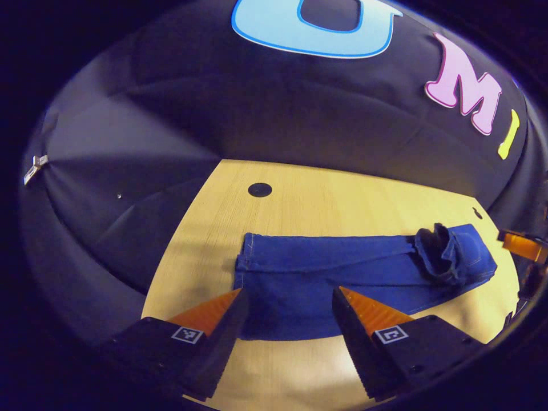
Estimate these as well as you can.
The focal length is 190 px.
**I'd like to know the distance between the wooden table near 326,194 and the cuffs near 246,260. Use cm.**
25.5 cm

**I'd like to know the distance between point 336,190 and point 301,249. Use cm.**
21.0 cm

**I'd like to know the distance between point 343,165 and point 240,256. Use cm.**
37.2 cm

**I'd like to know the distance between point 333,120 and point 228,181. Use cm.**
29.3 cm

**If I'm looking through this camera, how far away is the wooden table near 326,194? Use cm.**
41.8 cm

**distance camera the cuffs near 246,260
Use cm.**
27.6 cm

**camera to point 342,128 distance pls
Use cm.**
35.5 cm

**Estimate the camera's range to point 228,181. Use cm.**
43.8 cm

